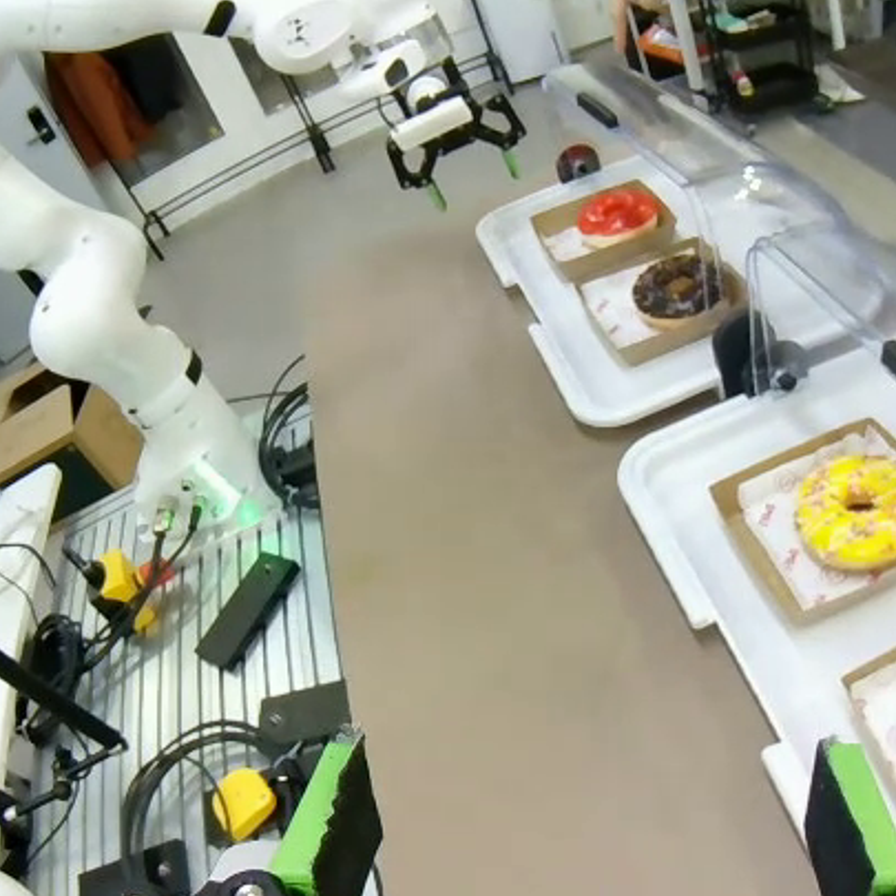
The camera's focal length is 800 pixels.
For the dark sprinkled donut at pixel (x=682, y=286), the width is 8.3 cm.
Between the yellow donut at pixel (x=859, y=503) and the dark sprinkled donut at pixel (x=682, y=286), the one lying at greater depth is the dark sprinkled donut.
